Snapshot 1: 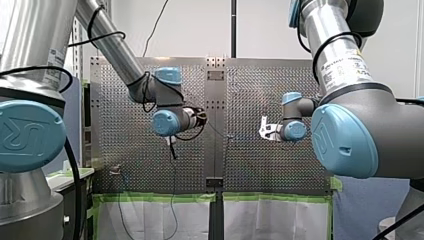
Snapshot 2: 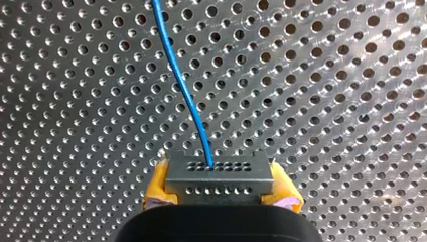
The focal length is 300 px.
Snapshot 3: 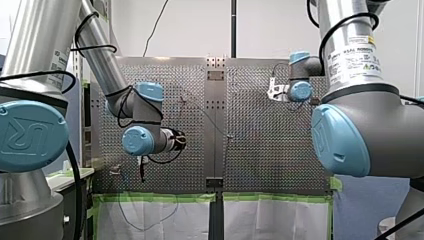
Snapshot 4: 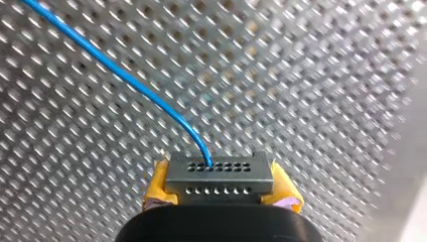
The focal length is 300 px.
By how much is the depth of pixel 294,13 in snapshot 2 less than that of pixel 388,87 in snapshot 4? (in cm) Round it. 4
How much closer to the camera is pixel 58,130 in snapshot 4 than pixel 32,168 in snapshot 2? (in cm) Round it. 7
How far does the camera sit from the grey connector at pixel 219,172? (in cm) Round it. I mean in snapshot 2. 12
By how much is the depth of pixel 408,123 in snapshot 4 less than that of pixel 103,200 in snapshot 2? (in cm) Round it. 6
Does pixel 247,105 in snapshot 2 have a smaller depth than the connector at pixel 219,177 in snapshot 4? No
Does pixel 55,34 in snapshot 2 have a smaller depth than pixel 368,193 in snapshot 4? Yes
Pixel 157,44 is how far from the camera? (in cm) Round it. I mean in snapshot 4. 24
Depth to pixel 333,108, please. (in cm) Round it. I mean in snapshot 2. 26
